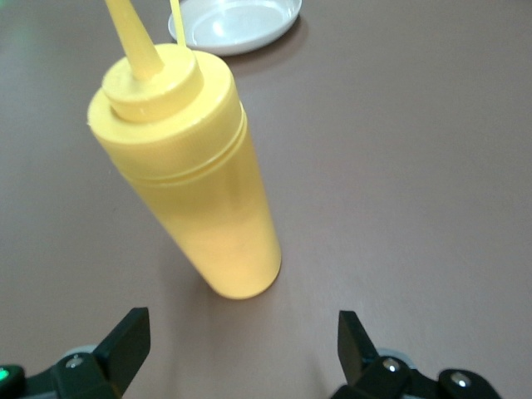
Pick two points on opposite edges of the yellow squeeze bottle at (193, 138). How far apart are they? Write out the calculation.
Physical size ~ 5.8 cm
Edges: (130, 185), (240, 104)
Size in pixels = sqrt((240 - 130)**2 + (185 - 104)**2) = 137 px
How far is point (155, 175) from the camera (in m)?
0.13
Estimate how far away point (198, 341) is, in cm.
22.7
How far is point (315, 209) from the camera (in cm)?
27.5
